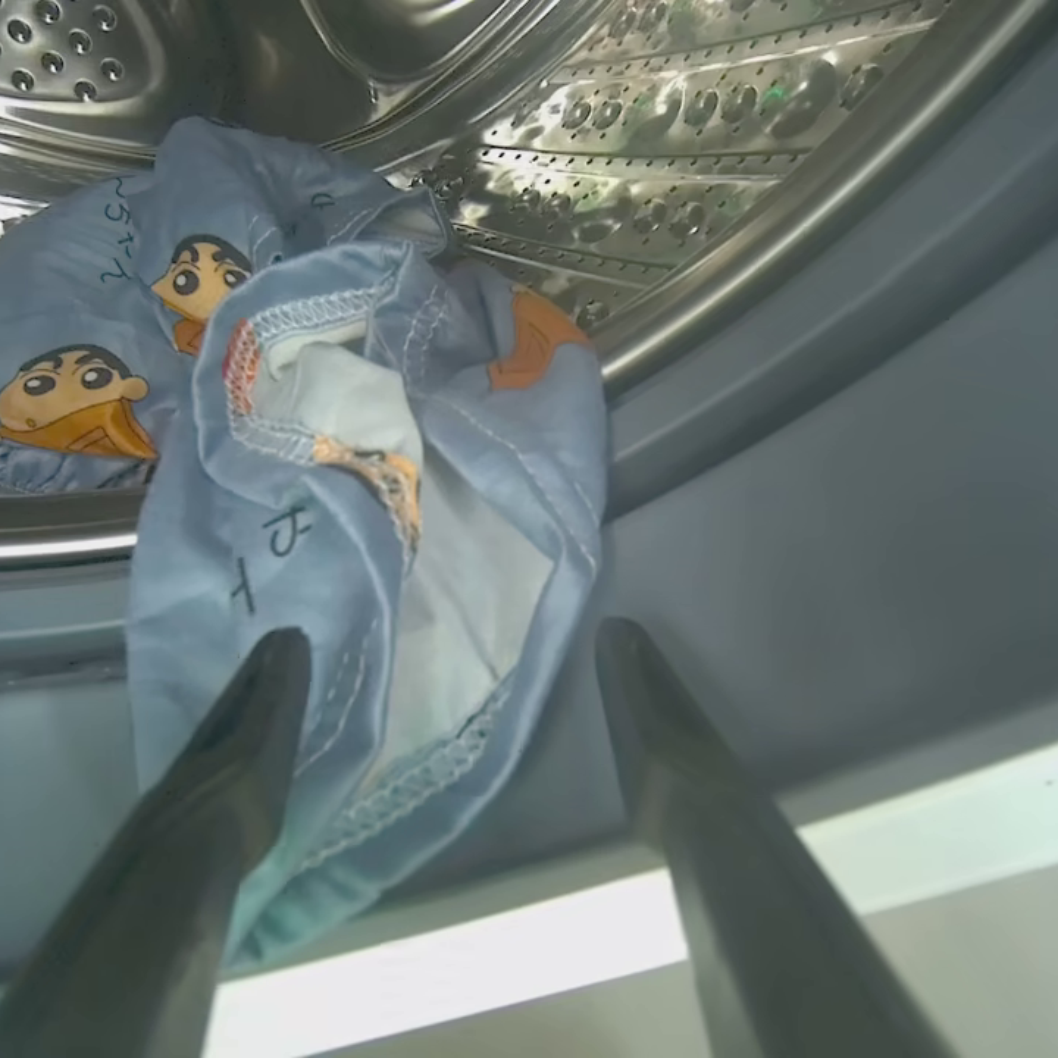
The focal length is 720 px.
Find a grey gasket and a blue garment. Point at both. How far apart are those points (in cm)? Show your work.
Grey gasket: pixel (1004, 443), depth ≈ 8.6 cm
Blue garment: pixel (357, 485), depth ≈ 10.9 cm
Difference across the image ≈ 8.2 cm
Depth difference = 10.9 − 8.6 = 2.3 cm
Total distance = √(difference across the image² + depth difference²) = √(8.2² + 2.3²) = 8.5 cm
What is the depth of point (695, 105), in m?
0.279
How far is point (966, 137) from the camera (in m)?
0.102
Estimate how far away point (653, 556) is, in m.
0.116
